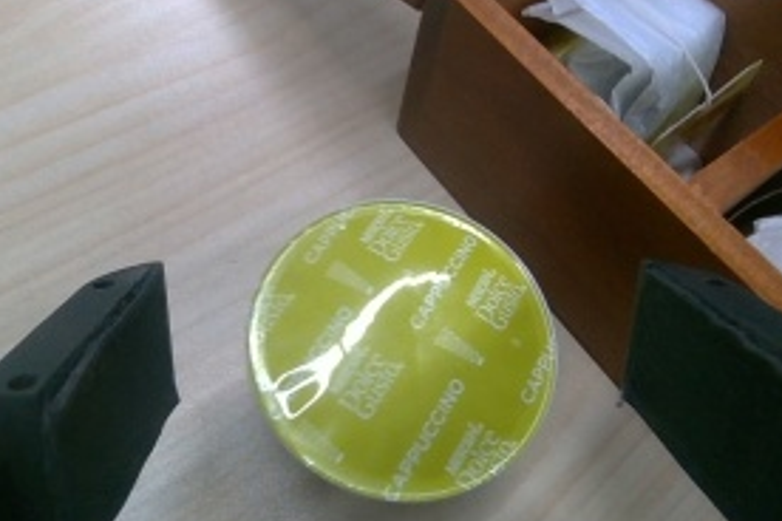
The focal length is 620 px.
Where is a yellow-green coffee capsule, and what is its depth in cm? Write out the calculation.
Pixel: (400, 346)
Edge pixels: (291, 241), (509, 459)
Apparent span = √((509 − 291)² + (459 − 241)²) = 308 px
Actual span ≈ 5.2 cm
Depth = focal length × actual span ÷ apparent span = 620 × 5.2 ÷ 308 = 10.5 cm
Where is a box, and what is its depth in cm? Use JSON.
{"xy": [531, 185], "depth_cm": 13.0}
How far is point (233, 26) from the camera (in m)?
0.180
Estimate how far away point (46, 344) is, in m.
0.073
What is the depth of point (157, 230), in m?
0.149
